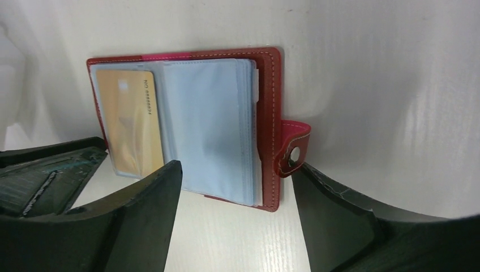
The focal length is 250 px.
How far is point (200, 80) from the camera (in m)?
0.156
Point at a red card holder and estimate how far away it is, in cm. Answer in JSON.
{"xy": [282, 134], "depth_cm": 14.7}
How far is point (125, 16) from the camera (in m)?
0.169
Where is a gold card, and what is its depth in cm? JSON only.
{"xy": [129, 110], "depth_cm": 18.4}
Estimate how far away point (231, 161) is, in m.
0.162
